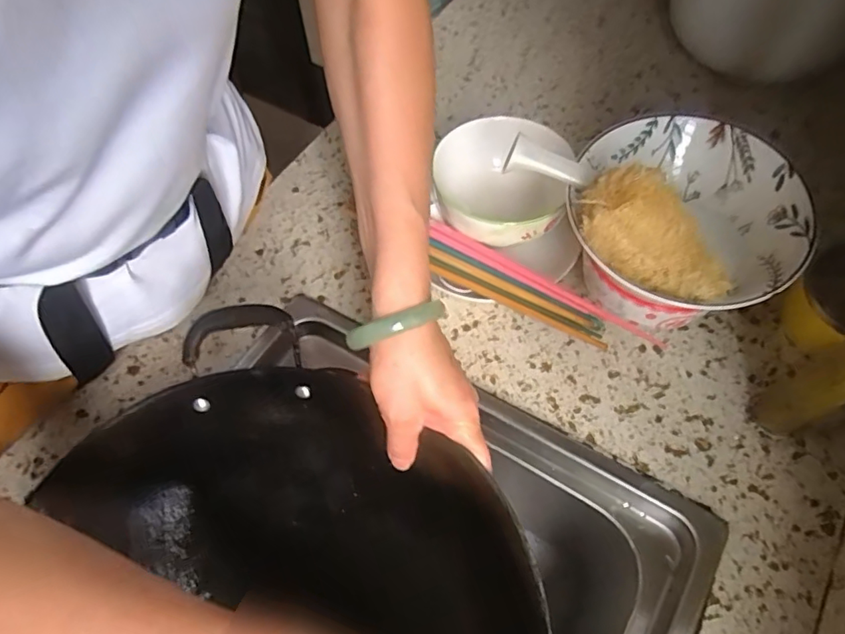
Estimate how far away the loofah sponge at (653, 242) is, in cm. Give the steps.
Endpoints: (620, 166), (707, 304)
True size ≈ 10.8 cm
Apparent size = √((707 - 620)² + (304 - 166)²) = 163 px
Focal length ≈ 530 px
Depth = focal length × true size / apparent size = 530 × 10.8 / 163 = 35.1 cm
